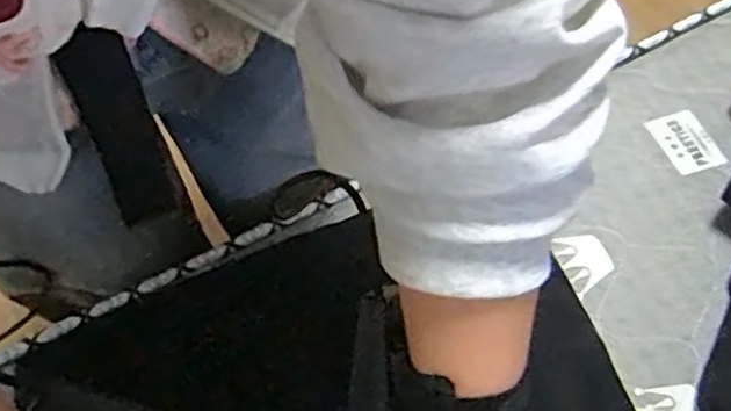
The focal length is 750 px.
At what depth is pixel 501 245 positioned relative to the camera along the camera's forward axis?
0.30m

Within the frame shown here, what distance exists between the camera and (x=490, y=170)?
0.27m

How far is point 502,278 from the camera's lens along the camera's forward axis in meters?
0.30

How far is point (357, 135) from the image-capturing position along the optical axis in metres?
0.28

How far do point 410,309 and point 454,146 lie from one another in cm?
11.3

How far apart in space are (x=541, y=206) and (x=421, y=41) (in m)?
0.09

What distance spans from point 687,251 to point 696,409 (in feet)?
0.48

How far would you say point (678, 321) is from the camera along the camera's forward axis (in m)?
0.63

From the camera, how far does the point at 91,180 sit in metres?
0.58

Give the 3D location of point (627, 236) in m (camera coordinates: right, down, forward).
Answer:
(0.242, 0.028, 0.667)

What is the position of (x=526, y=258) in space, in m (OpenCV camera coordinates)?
(0.067, 0.022, 0.305)

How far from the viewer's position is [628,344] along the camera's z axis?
62.2 centimetres

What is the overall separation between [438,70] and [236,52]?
10.43 inches

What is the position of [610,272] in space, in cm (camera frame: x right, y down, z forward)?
(22.4, 6.1, 65.9)

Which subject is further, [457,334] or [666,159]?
[666,159]

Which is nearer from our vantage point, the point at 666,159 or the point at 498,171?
the point at 498,171

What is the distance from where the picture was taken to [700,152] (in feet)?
2.25

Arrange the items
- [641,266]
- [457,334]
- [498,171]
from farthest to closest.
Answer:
[641,266] → [457,334] → [498,171]

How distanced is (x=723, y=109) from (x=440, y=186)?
546mm

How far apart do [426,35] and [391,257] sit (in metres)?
0.12

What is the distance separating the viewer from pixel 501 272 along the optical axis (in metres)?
0.30

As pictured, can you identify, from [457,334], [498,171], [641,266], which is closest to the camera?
[498,171]
